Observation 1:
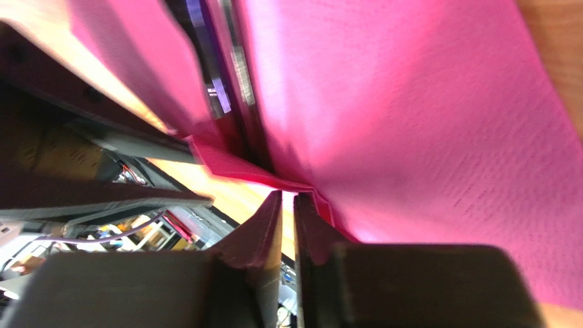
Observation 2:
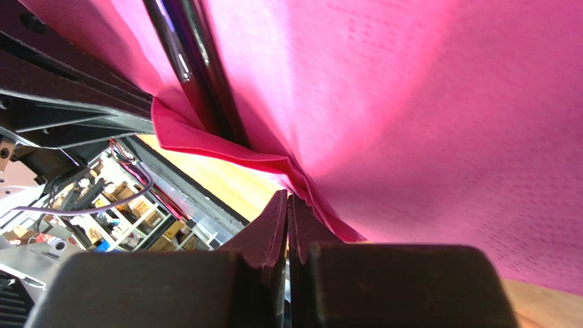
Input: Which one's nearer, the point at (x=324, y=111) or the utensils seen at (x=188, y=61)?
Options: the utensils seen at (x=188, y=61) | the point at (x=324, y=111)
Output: the point at (x=324, y=111)
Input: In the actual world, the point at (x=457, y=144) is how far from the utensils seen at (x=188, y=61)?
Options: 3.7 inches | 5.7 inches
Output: 3.7 inches
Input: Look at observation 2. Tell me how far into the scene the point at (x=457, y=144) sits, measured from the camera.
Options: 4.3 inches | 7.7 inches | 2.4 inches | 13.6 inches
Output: 2.4 inches
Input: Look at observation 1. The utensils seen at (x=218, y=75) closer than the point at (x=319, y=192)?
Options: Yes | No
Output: Yes
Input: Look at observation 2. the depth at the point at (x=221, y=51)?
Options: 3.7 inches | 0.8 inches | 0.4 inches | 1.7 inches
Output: 3.7 inches
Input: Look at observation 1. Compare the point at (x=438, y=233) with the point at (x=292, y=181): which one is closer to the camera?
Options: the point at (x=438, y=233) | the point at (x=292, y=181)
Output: the point at (x=438, y=233)
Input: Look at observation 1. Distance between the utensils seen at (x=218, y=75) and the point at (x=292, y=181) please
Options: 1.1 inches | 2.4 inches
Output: 2.4 inches
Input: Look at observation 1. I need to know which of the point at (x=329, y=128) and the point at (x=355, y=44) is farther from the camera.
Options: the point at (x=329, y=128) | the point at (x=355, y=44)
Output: the point at (x=329, y=128)
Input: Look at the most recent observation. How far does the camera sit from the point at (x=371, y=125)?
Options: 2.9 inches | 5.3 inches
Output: 2.9 inches
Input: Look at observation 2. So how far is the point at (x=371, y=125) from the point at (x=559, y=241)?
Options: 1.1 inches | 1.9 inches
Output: 1.9 inches
